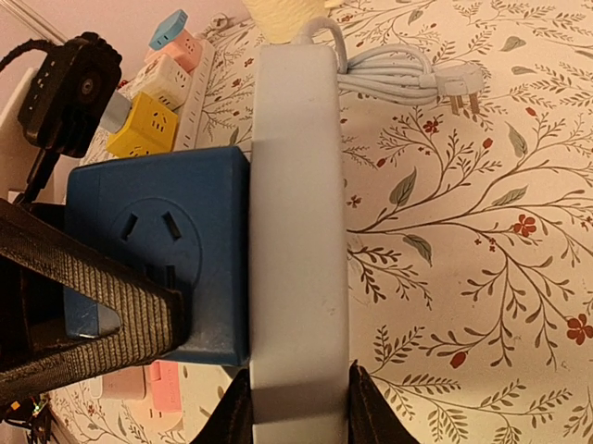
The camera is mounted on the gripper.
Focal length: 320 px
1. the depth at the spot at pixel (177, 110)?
37.2 cm
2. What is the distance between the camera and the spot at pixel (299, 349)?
7.8 cm
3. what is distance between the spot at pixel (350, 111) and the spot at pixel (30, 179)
25.0 cm
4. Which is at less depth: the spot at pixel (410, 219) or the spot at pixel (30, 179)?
the spot at pixel (30, 179)
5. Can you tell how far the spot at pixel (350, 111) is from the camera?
27.2 cm
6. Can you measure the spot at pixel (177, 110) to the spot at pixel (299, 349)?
37.7 cm
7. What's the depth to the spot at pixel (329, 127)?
8.9 cm
